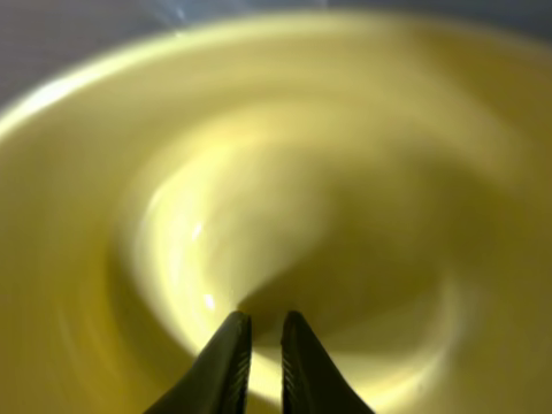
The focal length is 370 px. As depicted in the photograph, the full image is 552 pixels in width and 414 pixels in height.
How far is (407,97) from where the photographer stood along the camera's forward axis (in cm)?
12.0

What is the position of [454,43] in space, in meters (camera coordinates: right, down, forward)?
(0.056, -0.052, 0.119)

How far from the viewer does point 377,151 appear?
0.410 ft

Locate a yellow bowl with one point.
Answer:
[70, 230]

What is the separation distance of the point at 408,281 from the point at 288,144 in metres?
0.061

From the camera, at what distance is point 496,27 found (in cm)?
11.6

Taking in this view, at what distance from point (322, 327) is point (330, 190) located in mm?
47

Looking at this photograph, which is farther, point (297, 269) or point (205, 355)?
point (297, 269)

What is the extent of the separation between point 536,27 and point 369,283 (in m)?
0.093

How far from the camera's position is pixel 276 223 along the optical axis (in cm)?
13.1

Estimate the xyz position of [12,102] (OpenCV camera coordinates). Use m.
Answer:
(-0.122, -0.048, 0.167)

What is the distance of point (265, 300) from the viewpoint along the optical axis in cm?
13.2

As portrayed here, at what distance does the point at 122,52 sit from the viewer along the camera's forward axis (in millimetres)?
146

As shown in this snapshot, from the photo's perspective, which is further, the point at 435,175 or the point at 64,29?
the point at 64,29

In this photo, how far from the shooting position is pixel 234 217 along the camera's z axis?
134mm

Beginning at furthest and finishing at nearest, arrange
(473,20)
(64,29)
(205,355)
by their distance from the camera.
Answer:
(64,29) > (473,20) > (205,355)

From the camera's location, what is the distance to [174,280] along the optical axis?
0.459 ft

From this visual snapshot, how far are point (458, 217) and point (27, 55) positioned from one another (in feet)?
0.628
